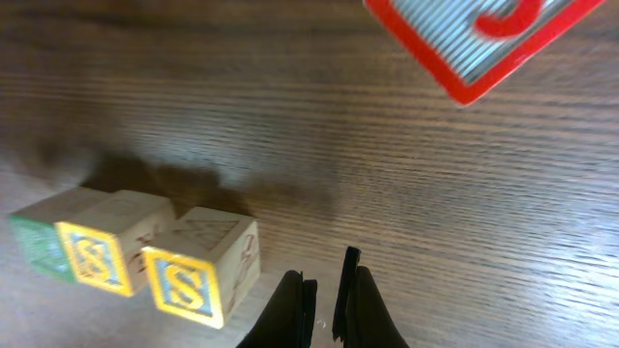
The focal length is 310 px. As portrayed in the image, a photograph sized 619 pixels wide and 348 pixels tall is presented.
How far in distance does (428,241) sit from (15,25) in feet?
0.614

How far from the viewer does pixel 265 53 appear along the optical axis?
0.101m

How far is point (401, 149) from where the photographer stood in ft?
0.322

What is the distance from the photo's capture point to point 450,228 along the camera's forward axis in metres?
0.102

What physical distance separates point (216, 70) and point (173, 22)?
2.2 centimetres

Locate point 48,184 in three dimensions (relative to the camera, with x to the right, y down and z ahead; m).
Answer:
(-0.138, 0.006, 0.166)

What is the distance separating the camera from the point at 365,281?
79 millimetres

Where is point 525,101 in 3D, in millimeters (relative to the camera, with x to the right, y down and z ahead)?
(58, -19, 83)

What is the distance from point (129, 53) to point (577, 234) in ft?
0.531

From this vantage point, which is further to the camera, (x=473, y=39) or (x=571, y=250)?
(x=571, y=250)

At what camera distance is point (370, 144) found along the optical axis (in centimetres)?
10.1

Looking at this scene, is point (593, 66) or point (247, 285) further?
point (247, 285)

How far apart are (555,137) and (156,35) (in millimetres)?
130

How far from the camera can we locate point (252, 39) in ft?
0.330

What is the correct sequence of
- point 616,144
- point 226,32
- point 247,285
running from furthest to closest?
point 247,285 → point 226,32 → point 616,144

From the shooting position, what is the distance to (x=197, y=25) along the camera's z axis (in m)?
0.105

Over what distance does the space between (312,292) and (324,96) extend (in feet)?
0.193

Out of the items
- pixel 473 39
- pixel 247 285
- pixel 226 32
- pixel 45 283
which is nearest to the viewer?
pixel 473 39

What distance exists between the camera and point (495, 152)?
90 mm

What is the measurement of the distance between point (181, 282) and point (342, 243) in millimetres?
60

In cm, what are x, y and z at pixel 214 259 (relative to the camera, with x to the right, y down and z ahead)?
(-3.1, 2.9, 10.5)

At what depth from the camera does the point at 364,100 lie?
96mm

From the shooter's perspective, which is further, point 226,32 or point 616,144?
point 226,32
